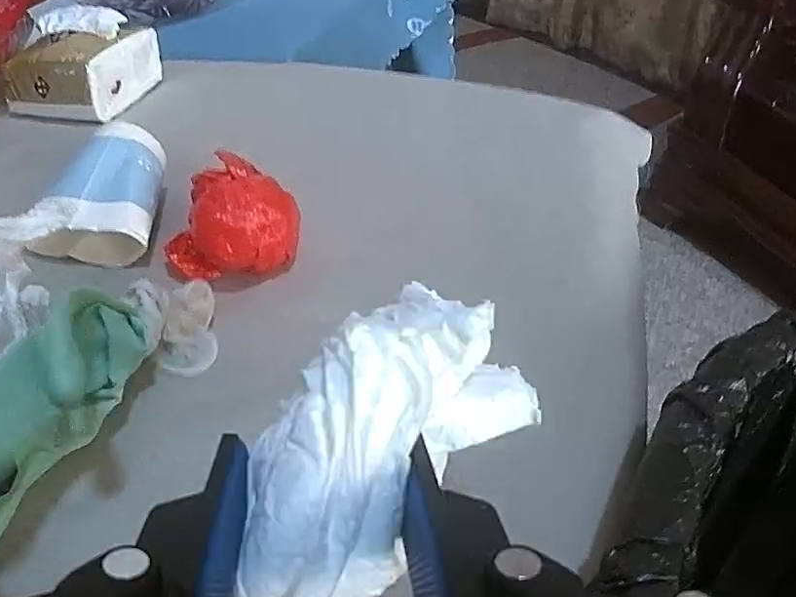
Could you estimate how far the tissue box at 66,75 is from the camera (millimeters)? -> ~413 millimeters.
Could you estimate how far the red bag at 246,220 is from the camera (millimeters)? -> ~266 millimeters.
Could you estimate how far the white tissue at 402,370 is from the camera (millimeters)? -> ~124 millimeters.
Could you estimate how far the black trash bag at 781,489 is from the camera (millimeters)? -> ~234 millimeters.
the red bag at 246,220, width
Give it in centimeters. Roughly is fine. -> ~5 centimeters.
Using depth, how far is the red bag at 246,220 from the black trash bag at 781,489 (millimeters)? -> ~308 millimeters.
